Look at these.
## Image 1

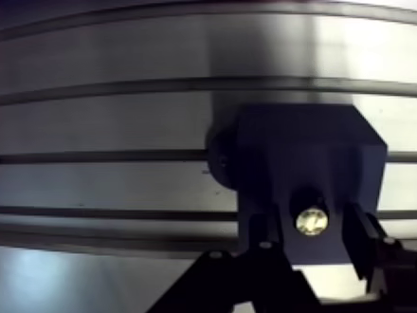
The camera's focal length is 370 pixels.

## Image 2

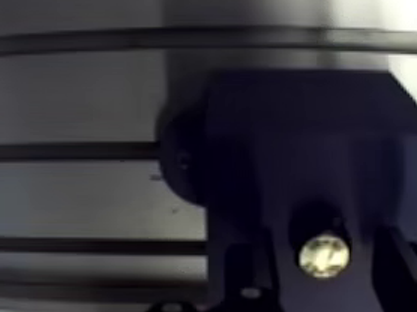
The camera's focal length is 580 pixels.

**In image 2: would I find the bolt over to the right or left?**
right

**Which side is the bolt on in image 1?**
right

